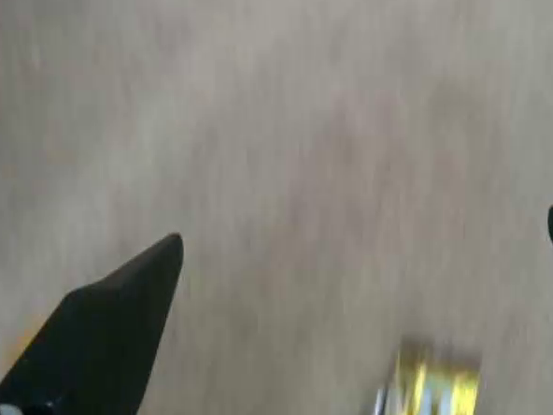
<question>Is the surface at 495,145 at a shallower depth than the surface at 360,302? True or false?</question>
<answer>False</answer>
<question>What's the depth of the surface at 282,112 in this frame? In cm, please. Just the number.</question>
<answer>38.9</answer>
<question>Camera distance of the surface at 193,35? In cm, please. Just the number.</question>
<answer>41.6</answer>
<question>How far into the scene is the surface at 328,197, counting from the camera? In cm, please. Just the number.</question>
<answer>35.9</answer>
